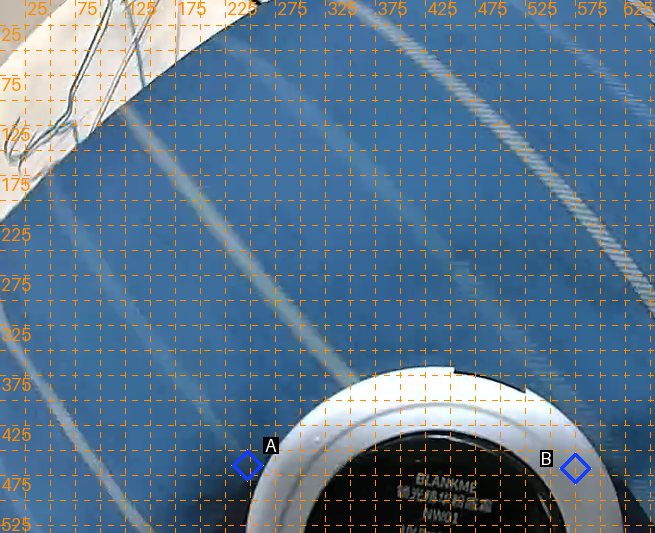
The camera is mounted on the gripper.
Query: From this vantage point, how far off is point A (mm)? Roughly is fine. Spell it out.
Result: one hundred fifteen millimetres
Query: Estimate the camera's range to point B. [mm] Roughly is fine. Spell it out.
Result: eighty-three millimetres
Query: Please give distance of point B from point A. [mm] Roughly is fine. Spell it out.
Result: seventy-three millimetres
